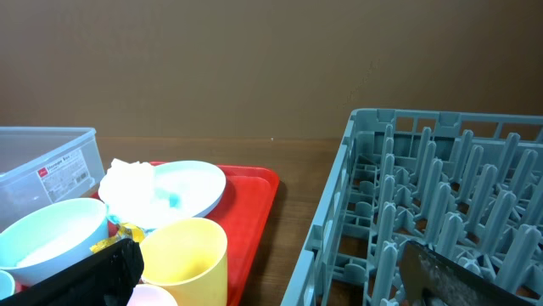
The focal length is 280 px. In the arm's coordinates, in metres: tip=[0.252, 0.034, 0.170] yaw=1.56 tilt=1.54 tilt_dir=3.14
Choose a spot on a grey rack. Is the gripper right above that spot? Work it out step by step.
Grey rack: pixel (441, 187)
Going straight down, the gripper lands: below the image
Offset right in the image ≈ 0.168 m
Offset up in the image ≈ 0.166 m
Image right, in the arm's axes = (cos(yaw), sin(yaw)) = (cos(1.56), sin(1.56)) = (0.011, 1.000)
Image up, in the arm's axes = (-sin(yaw), cos(yaw)) = (-1.000, 0.011)
Move = offset right × image right + offset up × image up = 0.168 × (0.011, 1.000) + 0.166 × (-1.000, 0.011) = (-0.164, 0.170) m
Goal = tip + move = (0.252, 0.034) + (-0.164, 0.170) = (0.088, 0.204) m
Distance to move = √((-0.164)² + 0.170²) = 0.236 m
Lined up (within 0.02 m)? 0.236 ≥ 0.02, so no
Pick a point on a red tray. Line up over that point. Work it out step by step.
Red tray: pixel (252, 200)
Going straight down, the gripper lands: below the image
Offset right in the image ≈ -0.040 m
Offset up in the image ≈ 0.281 m
Image right, in the arm's axes = (cos(yaw), sin(yaw)) = (cos(1.56), sin(1.56)) = (0.011, 1.000)
Image up, in the arm's axes = (-sin(yaw), cos(yaw)) = (-1.000, 0.011)
Move = offset right × image right + offset up × image up = -0.040 × (0.011, 1.000) + 0.281 × (-1.000, 0.011) = (-0.281, -0.037) m
Goal = tip + move = (0.252, 0.034) + (-0.281, -0.037) = (-0.029, -0.003) m
Distance to move = √((-0.281)² + (-0.037)²) = 0.283 m
Lined up before the move (within 0.02 m)? 0.283 ≥ 0.02, so no
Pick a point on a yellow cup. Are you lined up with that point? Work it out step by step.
Yellow cup: pixel (185, 253)
Going straight down, the gripper lands: below the image
Offset right in the image ≈ -0.093 m
Offset up in the image ≈ 0.131 m
Image right, in the arm's axes = (cos(yaw), sin(yaw)) = (cos(1.56), sin(1.56)) = (0.011, 1.000)
Image up, in the arm's axes = (-sin(yaw), cos(yaw)) = (-1.000, 0.011)
Move = offset right × image right + offset up × image up = -0.093 × (0.011, 1.000) + 0.131 × (-1.000, 0.011) = (-0.132, -0.092) m
Goal = tip + move = (0.252, 0.034) + (-0.132, -0.092) = (0.120, -0.058) m
Distance to move = √((-0.132)² + (-0.092)²) = 0.161 m
Lined up (within 0.02 m)? 0.161 ≥ 0.02, so no
